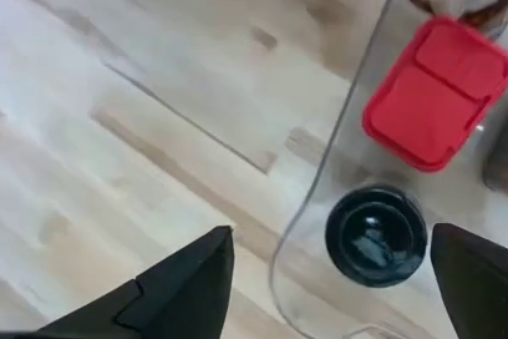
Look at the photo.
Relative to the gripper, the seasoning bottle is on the right.
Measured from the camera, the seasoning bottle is 17.0 cm away.
